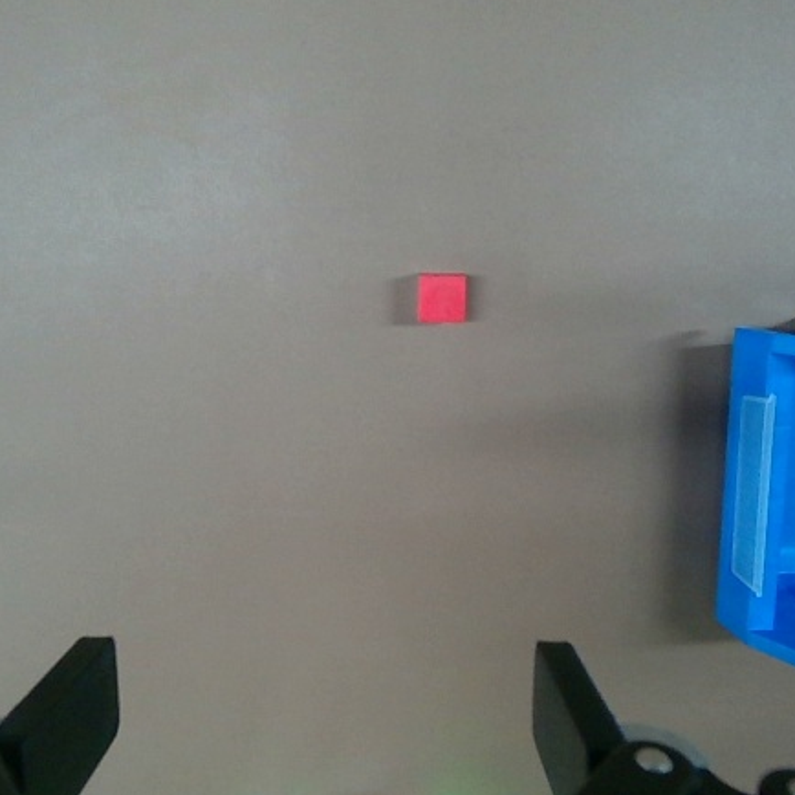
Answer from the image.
What is the separation between the fingertips and the red cube? Use m. 0.415
